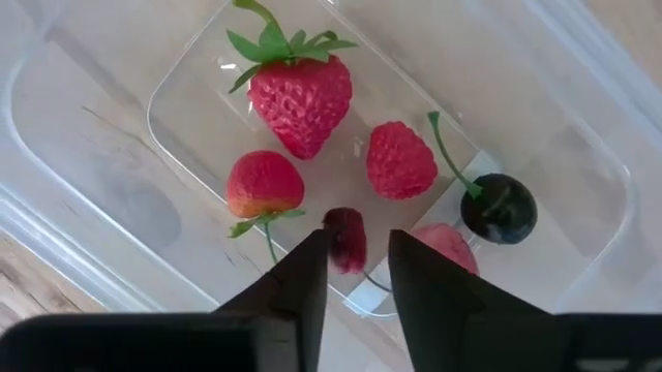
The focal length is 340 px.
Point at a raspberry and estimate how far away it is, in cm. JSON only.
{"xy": [400, 159], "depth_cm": 11.2}
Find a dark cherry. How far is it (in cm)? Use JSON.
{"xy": [499, 208], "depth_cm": 11.8}
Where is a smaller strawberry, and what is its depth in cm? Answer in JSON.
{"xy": [266, 184], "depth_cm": 11.0}
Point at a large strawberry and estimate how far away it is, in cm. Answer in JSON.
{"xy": [301, 94], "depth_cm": 9.8}
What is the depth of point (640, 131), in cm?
13.7
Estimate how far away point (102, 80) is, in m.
0.124
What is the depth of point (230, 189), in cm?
11.4
